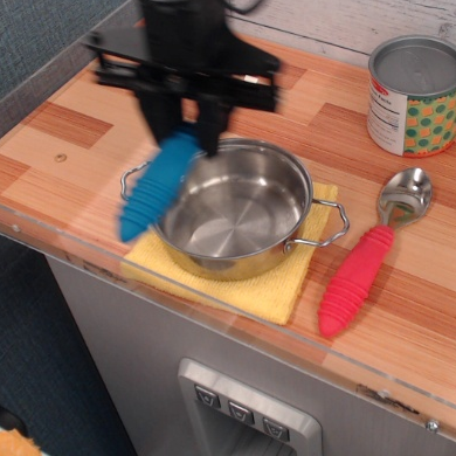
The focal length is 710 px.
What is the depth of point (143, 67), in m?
0.36
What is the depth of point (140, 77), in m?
0.36
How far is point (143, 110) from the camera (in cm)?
37.6
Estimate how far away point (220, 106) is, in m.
0.36
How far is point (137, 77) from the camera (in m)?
0.36
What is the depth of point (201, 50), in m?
0.34
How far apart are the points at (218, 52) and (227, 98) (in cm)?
2.6
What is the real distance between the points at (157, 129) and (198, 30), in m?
0.07
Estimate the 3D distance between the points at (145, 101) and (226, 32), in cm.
5.5
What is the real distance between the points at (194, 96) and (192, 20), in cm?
4.9
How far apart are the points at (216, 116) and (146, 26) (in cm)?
5.9
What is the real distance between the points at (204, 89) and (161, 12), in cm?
5.0
